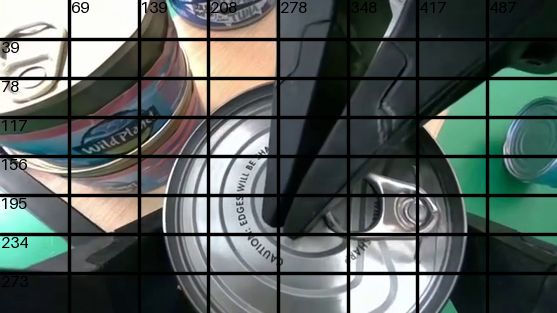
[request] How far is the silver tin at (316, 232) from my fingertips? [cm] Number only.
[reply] 3.5
